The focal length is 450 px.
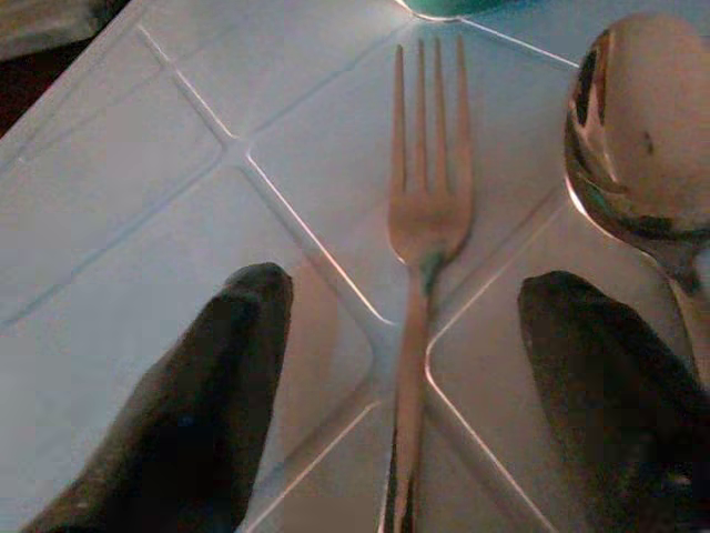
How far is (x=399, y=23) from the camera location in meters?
0.185

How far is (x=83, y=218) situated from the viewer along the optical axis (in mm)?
162

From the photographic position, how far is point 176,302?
0.413 ft

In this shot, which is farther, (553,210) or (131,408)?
(553,210)

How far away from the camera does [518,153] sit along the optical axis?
126mm

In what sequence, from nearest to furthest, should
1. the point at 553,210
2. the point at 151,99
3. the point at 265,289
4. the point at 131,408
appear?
the point at 131,408, the point at 265,289, the point at 553,210, the point at 151,99

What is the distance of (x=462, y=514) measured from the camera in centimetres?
8.2

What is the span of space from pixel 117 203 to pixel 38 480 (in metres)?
0.092

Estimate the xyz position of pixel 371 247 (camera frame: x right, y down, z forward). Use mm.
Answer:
(4, -4, 120)

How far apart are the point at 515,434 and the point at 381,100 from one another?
0.115m

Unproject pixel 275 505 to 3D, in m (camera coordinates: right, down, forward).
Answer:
(-0.016, 0.048, 0.089)

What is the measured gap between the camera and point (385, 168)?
5.34 inches

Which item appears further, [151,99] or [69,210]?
[151,99]

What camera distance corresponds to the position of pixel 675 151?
0.320 feet

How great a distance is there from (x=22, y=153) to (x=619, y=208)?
0.238 meters

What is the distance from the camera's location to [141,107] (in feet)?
0.666

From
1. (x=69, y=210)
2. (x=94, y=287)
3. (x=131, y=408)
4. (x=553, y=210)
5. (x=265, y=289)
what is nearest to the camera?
(x=131, y=408)

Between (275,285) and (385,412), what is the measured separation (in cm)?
3.5

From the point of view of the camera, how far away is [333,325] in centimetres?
10.9

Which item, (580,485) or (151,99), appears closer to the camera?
(580,485)

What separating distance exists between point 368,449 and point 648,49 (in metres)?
0.109

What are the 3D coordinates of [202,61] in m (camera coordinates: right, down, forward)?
(-0.072, -0.095, 0.214)

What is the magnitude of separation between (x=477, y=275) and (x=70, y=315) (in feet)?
0.384
